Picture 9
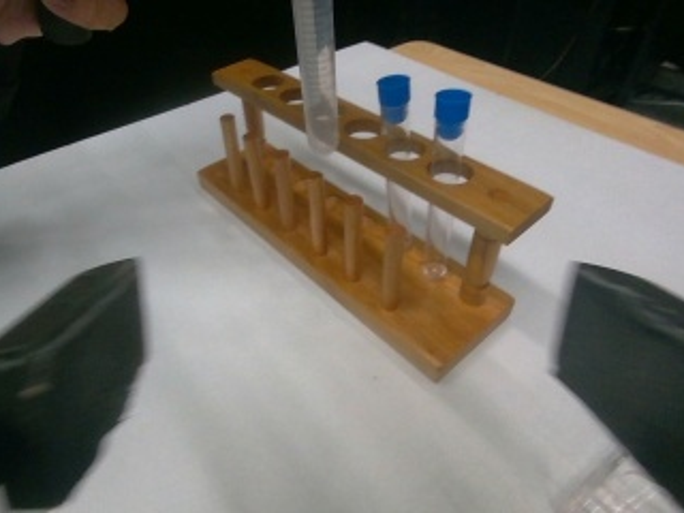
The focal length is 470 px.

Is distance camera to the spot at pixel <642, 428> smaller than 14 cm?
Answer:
Yes.
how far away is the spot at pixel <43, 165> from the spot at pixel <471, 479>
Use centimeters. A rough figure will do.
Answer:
42
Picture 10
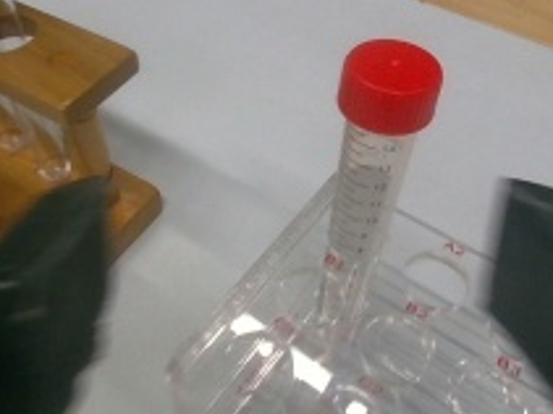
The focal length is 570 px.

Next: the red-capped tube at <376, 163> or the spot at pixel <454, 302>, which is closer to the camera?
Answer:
red-capped tube at <376, 163>
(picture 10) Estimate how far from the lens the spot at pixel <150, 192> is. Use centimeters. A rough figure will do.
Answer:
24
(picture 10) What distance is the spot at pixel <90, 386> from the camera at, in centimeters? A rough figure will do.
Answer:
20
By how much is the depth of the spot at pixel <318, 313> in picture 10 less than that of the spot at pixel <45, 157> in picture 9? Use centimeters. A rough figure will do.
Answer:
26
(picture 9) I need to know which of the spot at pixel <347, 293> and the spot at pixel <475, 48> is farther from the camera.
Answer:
spot at pixel <475, 48>
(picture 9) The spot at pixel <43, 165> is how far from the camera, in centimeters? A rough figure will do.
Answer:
40
